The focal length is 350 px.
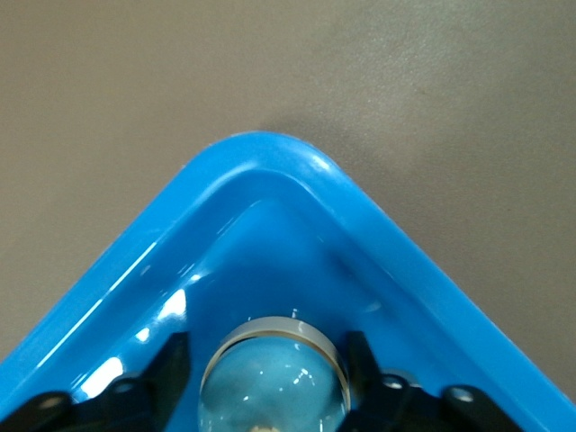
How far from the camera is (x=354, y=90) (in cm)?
15.0

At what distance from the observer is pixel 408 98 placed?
0.15 metres

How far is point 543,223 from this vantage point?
14.8 cm

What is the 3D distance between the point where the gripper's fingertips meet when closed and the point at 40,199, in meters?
0.13

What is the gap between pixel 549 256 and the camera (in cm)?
14.9

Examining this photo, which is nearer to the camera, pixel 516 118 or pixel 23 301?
pixel 516 118

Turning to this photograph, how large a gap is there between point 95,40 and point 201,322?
137 mm

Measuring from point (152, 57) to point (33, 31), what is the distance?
57 mm

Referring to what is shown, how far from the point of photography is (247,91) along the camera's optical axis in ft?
0.50

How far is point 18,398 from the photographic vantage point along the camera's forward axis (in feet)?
0.44

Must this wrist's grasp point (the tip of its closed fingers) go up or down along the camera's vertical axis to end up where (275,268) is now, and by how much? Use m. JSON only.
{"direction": "up", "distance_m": 0.037}

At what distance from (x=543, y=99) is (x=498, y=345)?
0.10m

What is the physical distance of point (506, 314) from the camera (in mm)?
153

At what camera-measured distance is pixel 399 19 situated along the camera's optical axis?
0.479ft

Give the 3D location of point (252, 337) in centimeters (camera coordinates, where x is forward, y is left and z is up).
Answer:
(14.2, 1.5, -4.9)

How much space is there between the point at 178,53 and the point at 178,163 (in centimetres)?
4.9

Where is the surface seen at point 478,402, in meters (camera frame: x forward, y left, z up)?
(0.097, -0.053, -0.052)

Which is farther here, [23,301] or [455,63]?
[23,301]

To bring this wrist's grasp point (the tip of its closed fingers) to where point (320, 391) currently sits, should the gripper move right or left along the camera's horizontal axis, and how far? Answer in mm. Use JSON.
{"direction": "right", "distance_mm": 23}

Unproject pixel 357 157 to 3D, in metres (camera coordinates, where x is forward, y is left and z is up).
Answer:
(0.152, -0.030, 0.026)

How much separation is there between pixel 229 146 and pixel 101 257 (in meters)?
0.06

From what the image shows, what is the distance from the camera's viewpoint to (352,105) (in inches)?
5.92

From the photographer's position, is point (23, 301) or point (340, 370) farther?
point (23, 301)

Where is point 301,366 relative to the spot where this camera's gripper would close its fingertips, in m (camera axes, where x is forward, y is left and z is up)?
(-0.031, -0.015, 0.003)
